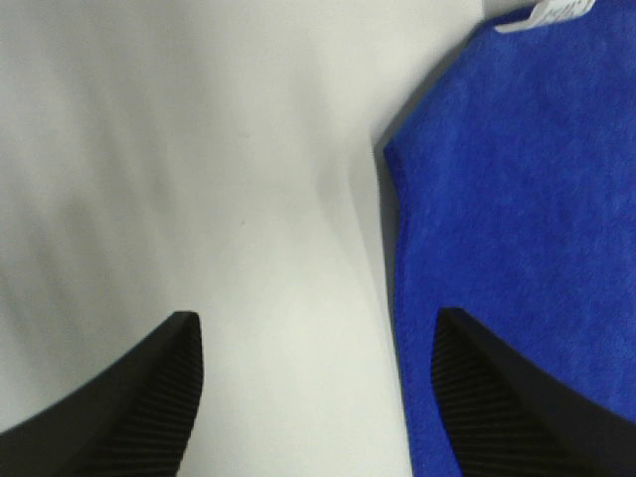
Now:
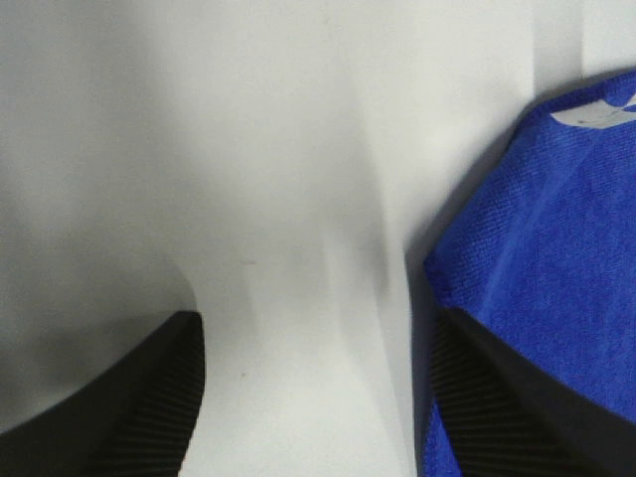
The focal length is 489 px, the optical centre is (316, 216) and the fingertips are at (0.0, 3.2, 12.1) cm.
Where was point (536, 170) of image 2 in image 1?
[475, 70]
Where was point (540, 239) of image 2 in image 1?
[496, 140]
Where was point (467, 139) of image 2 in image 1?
[421, 51]
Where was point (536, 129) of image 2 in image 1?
[478, 39]
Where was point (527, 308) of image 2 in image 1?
[488, 202]
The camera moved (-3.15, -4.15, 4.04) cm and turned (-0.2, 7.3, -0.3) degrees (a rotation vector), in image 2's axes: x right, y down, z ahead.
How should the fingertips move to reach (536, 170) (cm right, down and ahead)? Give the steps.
Same point in image 1: (475, 70)
Lens distortion: small
Corrected for the turn = (475, 70) rotated by (0.2, -7.3, 0.3) degrees = (409, 74)
Shift in x = 409 - 536 = -127 px
Pixels from centre = 409 - 316 = 93 px
Depth = (focal length * move right - pixels from centre * move ahead) / shift = (489 * (-3.15) - 93 * 4.04) / (-127) = (-1540.35 - 375.72) / (-127) = -1916.07 / (-127) = 15.1 cm
Right of the camera = (x - centre x) * depth / focal length = (536 - 316) * 15.1 / 489 = 6.8 cm
Down from the camera = (y - centre y) * depth / focal length = (170 - 216) * 15.1 / 489 = -1.4 cm
Offset = (right, down, depth) - fingertips = (6.8, -1.4, 15.1) - (0.0, 3.2, 12.1) = (6.8, -4.6, 3.0) cm
Between the fingers? no
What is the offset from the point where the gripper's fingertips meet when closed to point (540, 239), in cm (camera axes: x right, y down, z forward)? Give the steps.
Same point in image 1: (496, 140)
Lens distortion: small
Corrected for the turn = (496, 140) rotated by (0.2, -7.3, 0.3) degrees = (429, 142)
Shift in x = 429 - 540 = -111 px
Pixels from centre = 429 - 316 = 113 px
Depth = (focal length * move right - pixels from centre * move ahead) / shift = (489 * (-3.15) - 113 * 4.04) / (-111) = (-1540.35 - 456.52) / (-111) = -1996.87 / (-111) = 18.0 cm
Right of the camera = (x - centre x) * depth / focal length = (540 - 316) * 18.0 / 489 = 8.2 cm
Down from the camera = (y - centre y) * depth / focal length = (239 - 216) * 18.0 / 489 = 0.8 cm
Offset = (right, down, depth) - fingertips = (8.2, 0.8, 18.0) - (0.0, 3.2, 12.1) = (8.2, -2.4, 5.9) cm
Between the fingers? no
